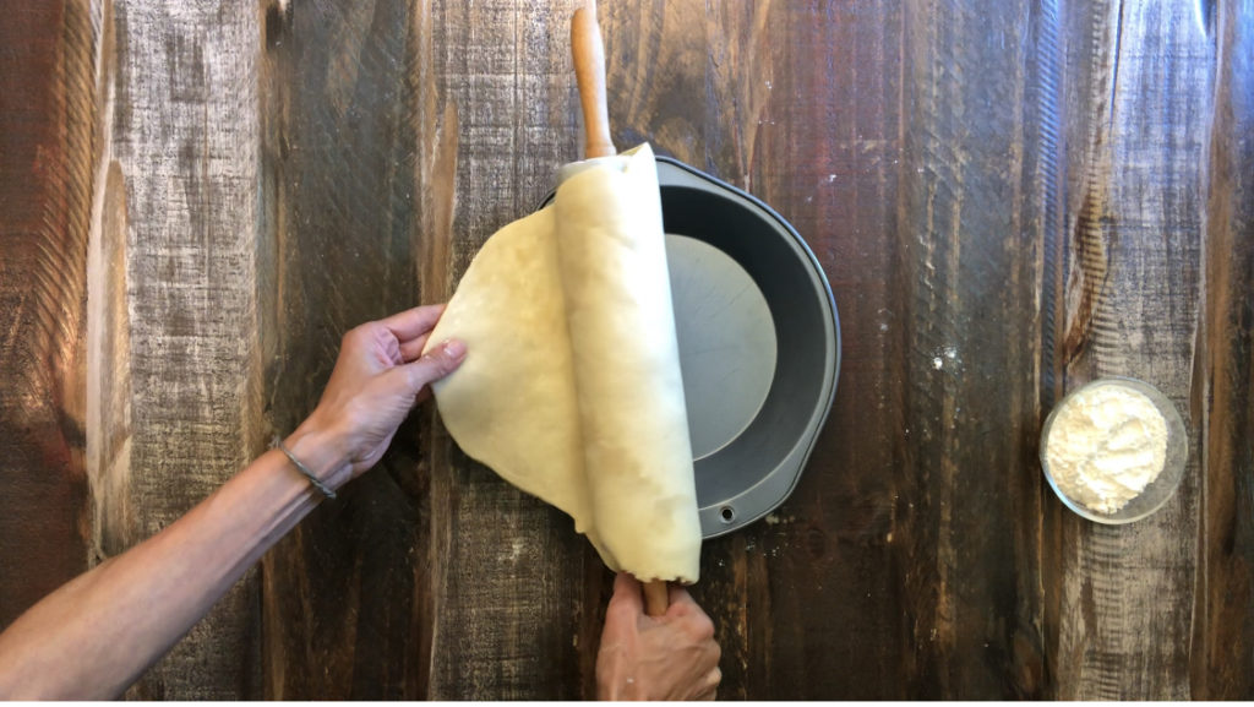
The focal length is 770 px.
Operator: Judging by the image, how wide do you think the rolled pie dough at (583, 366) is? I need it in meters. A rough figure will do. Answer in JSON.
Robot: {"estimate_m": 0.14}
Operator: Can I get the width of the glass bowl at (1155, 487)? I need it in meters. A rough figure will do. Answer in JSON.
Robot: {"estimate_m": 0.10}
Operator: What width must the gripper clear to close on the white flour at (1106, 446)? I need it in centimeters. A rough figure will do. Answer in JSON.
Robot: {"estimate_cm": 8}
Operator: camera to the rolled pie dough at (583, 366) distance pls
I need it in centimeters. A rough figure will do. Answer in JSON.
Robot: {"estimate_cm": 44}
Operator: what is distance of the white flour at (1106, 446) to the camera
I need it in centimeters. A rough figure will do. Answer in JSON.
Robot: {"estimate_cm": 49}
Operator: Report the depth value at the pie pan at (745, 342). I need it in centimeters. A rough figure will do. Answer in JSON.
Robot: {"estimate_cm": 52}
